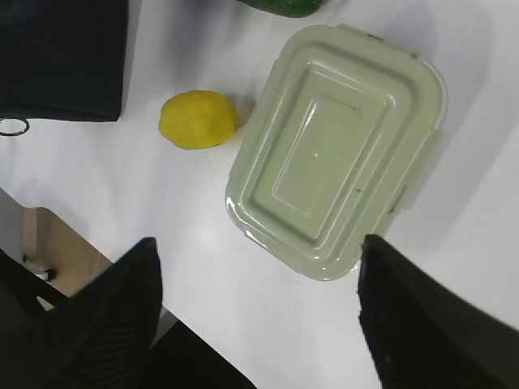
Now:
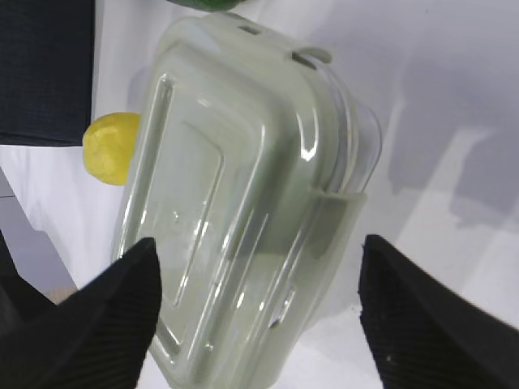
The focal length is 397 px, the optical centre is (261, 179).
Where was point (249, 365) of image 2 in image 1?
hidden
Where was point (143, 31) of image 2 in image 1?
[195, 24]
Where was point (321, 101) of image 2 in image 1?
[433, 81]
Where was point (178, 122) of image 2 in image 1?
[315, 94]
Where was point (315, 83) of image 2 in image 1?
[427, 71]
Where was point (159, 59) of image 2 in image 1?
[295, 52]
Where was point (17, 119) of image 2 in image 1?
[71, 95]
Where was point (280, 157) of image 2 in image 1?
[408, 112]
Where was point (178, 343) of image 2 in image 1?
[314, 237]
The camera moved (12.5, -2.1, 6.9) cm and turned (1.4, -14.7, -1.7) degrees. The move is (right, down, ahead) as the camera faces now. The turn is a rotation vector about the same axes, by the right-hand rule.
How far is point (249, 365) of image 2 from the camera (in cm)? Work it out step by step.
Same point in image 1: hidden, so can't triangulate
Depth by eye ≈ 14.1 cm
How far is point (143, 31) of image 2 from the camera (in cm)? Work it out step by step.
Same point in image 1: (195, 24)
Lens distortion: small
Without the rotation = (195, 24) rotated by (-1.4, 14.7, 1.7) degrees = (302, 36)
Shift in x = 302 − 143 = 159 px
Pixels from centre = 302 − 261 = 41 px
Depth = (focal length × move right − pixels from centre × move ahead) / shift = (397 × 12.5 − 41 × 6.9) / 159 = (4962.5 − 282.9) / 159 = 4679.6 / 159 = 29.4 cm
